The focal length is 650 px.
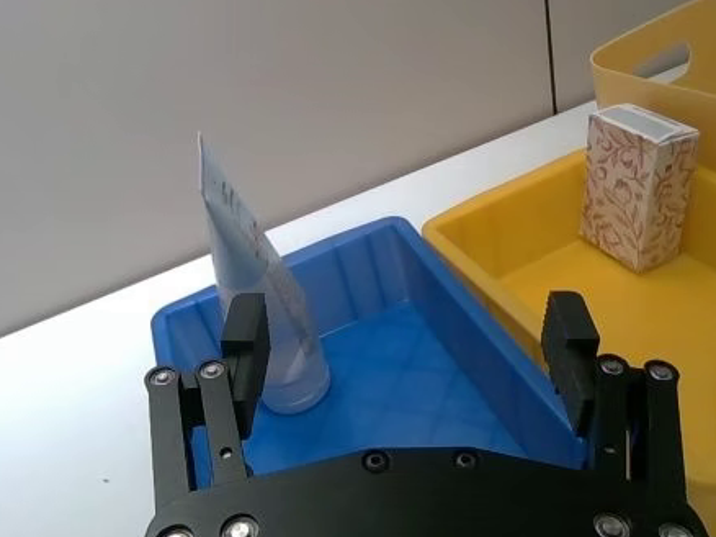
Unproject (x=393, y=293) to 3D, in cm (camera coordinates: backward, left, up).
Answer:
(-45.7, -2.5, -1.7)

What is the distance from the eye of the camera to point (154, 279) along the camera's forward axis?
1.830 feet

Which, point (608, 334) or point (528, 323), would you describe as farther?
point (608, 334)

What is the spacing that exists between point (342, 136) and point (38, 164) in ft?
0.801

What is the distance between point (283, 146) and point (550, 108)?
28.5 centimetres

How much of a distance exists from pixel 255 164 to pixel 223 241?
0.784ft

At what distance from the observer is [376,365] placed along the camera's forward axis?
1.363 feet

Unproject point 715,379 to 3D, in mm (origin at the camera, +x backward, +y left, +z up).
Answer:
(-349, -197, -61)

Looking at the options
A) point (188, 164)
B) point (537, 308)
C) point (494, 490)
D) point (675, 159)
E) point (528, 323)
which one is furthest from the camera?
point (188, 164)

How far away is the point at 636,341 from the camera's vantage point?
38.3 centimetres

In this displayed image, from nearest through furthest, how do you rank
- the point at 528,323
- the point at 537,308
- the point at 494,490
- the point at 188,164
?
the point at 494,490 → the point at 528,323 → the point at 537,308 → the point at 188,164

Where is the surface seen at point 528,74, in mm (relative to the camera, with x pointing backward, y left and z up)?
(-616, -168, 190)

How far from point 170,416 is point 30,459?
32.7cm

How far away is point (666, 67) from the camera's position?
2.224 feet

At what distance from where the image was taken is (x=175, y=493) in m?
0.138

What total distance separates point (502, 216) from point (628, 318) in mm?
102

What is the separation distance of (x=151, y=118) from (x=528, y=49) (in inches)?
13.89

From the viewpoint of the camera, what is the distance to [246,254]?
1.091 ft

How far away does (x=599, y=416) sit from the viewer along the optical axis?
147mm

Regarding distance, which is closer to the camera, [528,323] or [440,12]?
[528,323]

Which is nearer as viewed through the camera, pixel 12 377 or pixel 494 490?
pixel 494 490

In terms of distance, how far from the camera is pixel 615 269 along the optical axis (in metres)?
0.435

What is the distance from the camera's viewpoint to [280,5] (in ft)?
1.590
